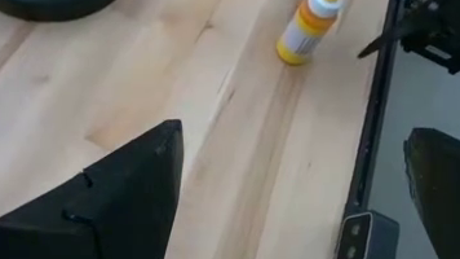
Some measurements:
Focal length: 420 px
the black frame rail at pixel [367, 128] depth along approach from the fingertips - 28 cm
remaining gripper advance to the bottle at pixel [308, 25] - 27 cm
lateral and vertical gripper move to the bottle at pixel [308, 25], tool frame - 3 cm right and 4 cm down
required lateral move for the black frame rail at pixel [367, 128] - right
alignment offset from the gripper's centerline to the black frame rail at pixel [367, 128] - 10 cm right and 15 cm down
